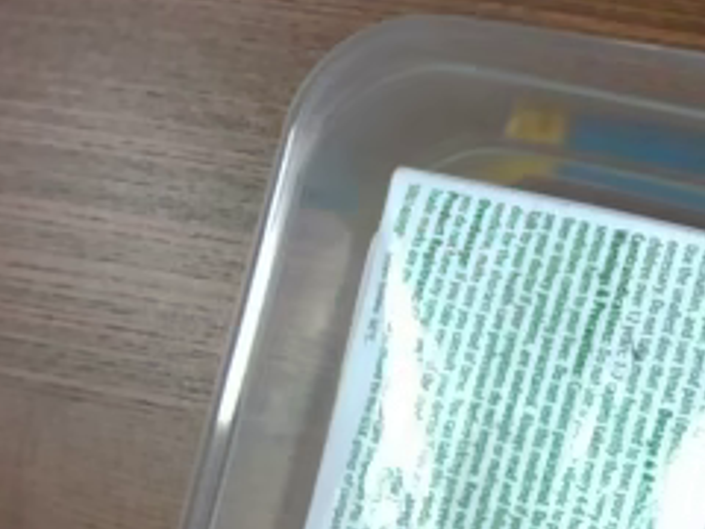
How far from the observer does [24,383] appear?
259 mm

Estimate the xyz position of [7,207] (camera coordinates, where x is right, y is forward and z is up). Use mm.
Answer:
(-88, 268, 14)

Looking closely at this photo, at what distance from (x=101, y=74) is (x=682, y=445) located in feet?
0.664

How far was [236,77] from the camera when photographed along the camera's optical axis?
0.827 ft

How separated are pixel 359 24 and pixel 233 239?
0.202 ft

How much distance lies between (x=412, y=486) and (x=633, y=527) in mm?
27

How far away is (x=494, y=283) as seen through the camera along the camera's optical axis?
0.113 metres

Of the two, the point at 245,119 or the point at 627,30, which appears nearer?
the point at 627,30

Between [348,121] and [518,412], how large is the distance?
0.154 feet

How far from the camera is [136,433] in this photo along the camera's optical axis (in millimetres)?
247

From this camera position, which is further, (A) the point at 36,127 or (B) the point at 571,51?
(A) the point at 36,127

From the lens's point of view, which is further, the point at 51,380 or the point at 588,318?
the point at 51,380

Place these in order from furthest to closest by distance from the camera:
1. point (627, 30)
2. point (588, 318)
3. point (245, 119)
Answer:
point (245, 119), point (627, 30), point (588, 318)

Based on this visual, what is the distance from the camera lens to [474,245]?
0.377ft

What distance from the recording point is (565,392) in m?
0.108

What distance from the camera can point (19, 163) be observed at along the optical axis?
0.882ft

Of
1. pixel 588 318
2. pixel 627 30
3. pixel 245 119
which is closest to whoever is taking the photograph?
pixel 588 318

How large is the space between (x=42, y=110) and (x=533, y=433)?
0.648 feet

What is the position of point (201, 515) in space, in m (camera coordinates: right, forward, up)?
(-0.036, 0.238, -0.062)

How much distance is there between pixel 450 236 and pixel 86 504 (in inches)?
6.53

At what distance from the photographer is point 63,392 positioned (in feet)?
0.836

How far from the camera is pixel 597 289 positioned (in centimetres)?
10.9

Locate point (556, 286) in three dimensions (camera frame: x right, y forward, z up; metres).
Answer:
(0.024, 0.111, -0.003)
